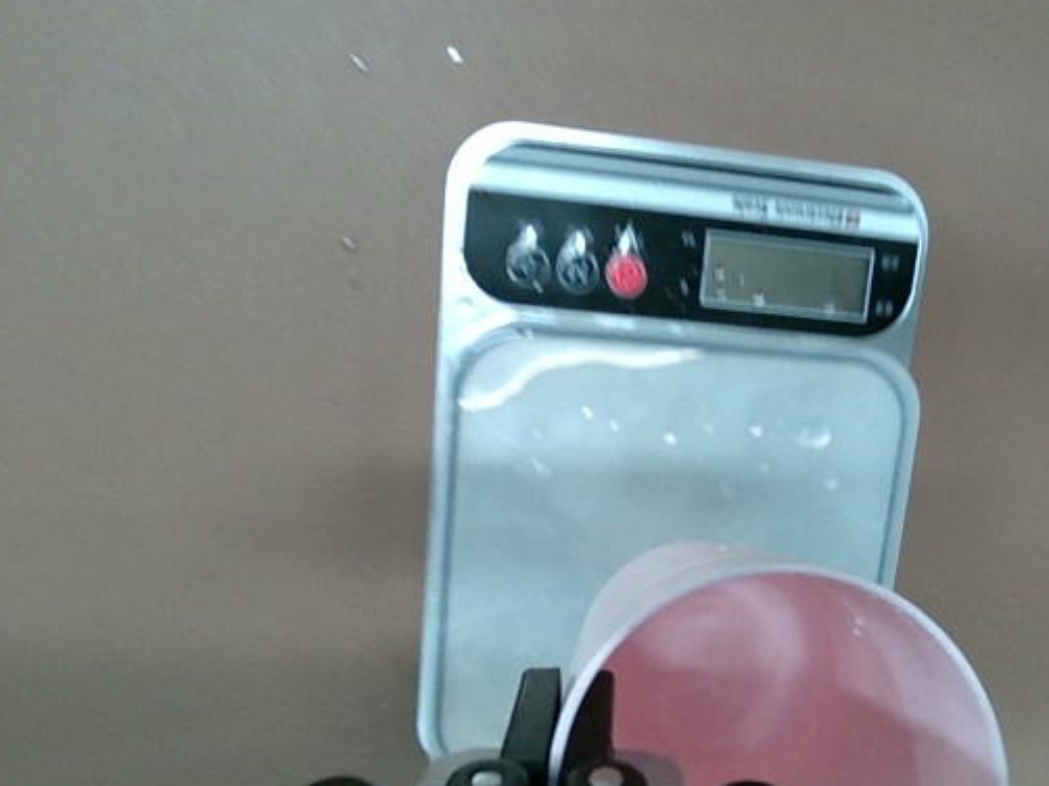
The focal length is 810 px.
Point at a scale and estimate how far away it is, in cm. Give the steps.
Location: (678, 322)
Opposite edges: (435, 437), (909, 462)
Size in pixels = sqrt((909 - 435)^2 + (462 - 437)^2) = 475 px
Real size ≈ 14.7 cm
Depth = focal length * real size / size in pixels = 810 * 14.7 / 475 = 25.1 cm
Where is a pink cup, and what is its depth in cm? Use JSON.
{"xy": [788, 676], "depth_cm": 21.1}
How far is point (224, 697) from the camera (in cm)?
27.0
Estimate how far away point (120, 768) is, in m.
0.270
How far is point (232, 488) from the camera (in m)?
0.257
